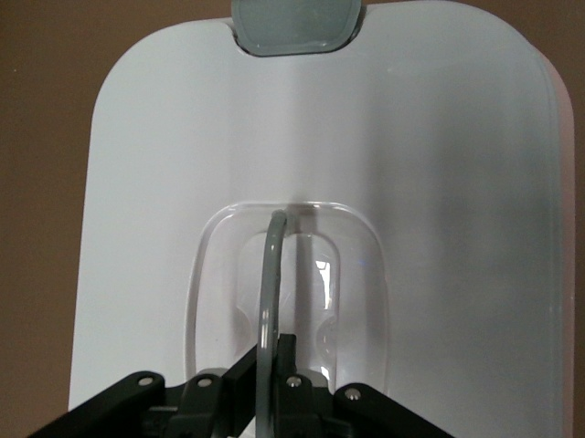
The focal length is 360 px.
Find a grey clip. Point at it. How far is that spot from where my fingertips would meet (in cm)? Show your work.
Where the fingertips would meet: pixel (273, 356), depth ≈ 16.4 cm
Grey clip: pixel (272, 27), depth ≈ 21.5 cm
Forward = object depth - fingertip depth = 21.5 - 16.4 = 5.1 cm
Right of the fingertips ≈ -0.3 cm
Down from the fingertips ≈ -18.2 cm
Distance = sqrt(forward^2 + right^2 + down^2) = sqrt(5.1^2 + (-0.3)^2 + (-18.2)^2) = 18.9 cm
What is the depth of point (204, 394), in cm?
10.8
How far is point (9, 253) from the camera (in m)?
0.38
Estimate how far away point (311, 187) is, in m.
0.21
